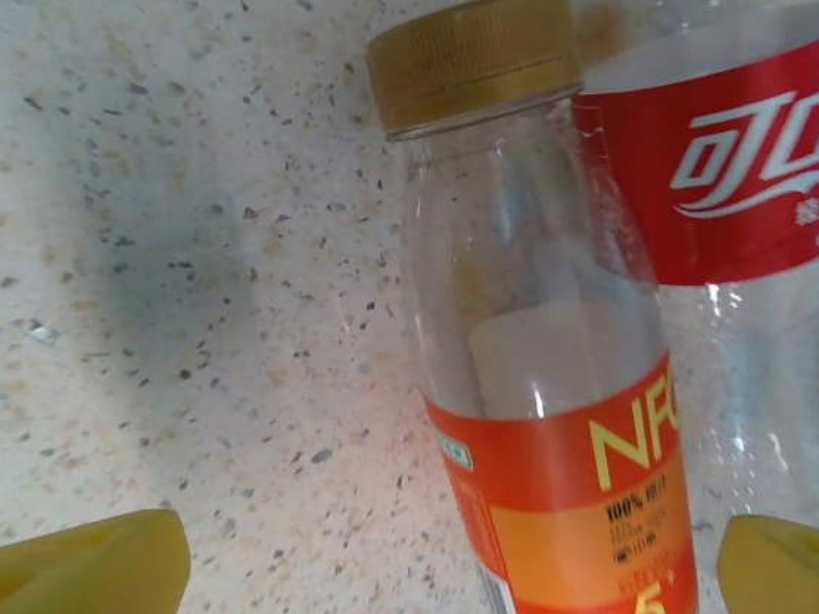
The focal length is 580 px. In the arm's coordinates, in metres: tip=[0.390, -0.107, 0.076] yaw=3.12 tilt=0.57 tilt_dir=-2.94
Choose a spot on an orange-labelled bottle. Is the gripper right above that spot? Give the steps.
Orange-labelled bottle: at (547, 423)
Going straight down, the gripper lands at: (321, 396)
Error right in the picture ≈ 0.026 m
Error up in the picture ≈ 0.011 m, ignoring height (the point only appears below the landing spot because of the viewpoint)
Picture right, in the arm's axes = (cos(yaw), sin(yaw)) = (cos(3.12), sin(3.12)) = (-1.000, 0.022)
Picture up, in the arm's axes = (-sin(yaw), cos(yaw)) = (-0.022, -1.000)
Move = error right · picture right + error up · picture up = 0.026 · (-1.000, 0.022) + 0.011 · (-0.022, -1.000) = (-0.026, -0.010) m
Target = tip + move = (0.390, -0.107) + (-0.026, -0.010) = (0.364, -0.117) m
Length of the move = √((-0.026)² + (-0.010)²) = 0.028 m
Lined up (within 0.02 m)? 0.028 ≥ 0.02, so no
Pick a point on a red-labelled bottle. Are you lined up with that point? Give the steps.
Red-labelled bottle: at (753, 200)
Going straight down, the gripper lands at: (321, 396)
Error right in the picture ≈ 0.074 m
Error up in the picture ≈ 0.050 m
Picture right, in the arm's axes = (cos(yaw), sin(yaw)) = (cos(3.12), sin(3.12)) = (-1.000, 0.022)
Picture up, in the arm's axes = (-sin(yaw), cos(yaw)) = (-0.022, -1.000)
Move = error right · picture right + error up · picture up = 0.074 · (-1.000, 0.022) + 0.050 · (-0.022, -1.000) = (-0.075, -0.048) m
Target = tip + move = (0.390, -0.107) + (-0.075, -0.048) = (0.315, -0.155) m
Length of the move = √((-0.075)² + (-0.048)²) = 0.089 m
Lined up (within 0.02 m)? 0.089 ≥ 0.02, so no
